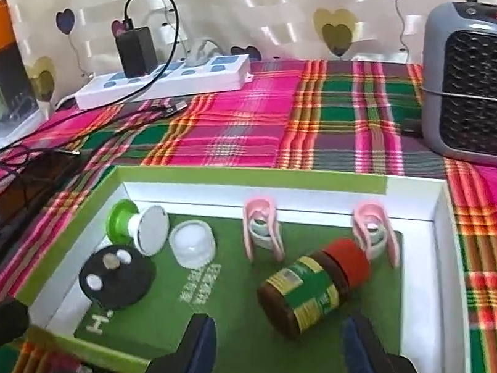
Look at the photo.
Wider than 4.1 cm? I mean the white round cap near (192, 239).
No.
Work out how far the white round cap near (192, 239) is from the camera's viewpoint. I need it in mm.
228 mm.
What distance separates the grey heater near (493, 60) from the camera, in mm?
224 mm.
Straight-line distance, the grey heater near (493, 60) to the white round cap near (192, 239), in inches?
9.6 in.
